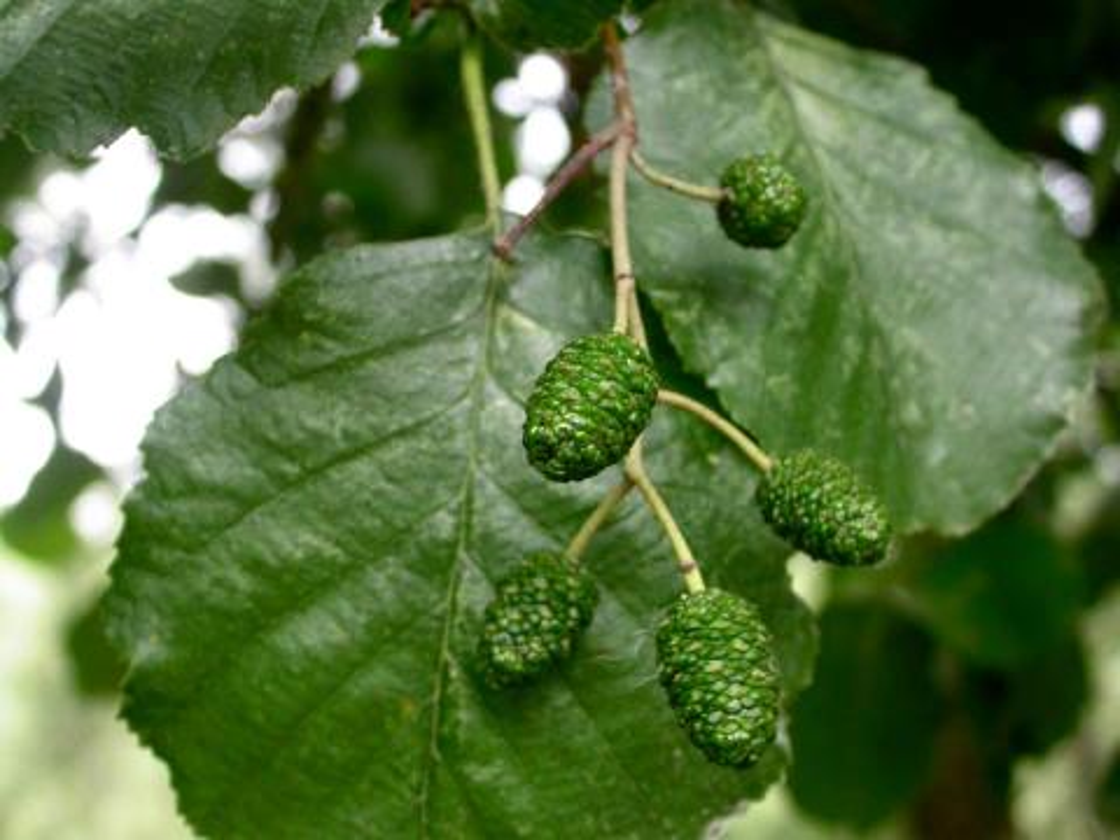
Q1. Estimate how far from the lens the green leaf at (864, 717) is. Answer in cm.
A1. 42.7 centimetres.

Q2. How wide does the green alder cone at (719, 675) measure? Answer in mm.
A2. 10 millimetres.

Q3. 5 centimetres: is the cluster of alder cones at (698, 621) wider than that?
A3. Nope.

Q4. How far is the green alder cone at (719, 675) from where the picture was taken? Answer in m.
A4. 0.212 metres.

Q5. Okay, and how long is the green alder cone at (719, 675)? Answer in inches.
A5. 0.6 inches.

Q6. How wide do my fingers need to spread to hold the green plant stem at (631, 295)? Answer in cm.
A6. 0.2 centimetres.

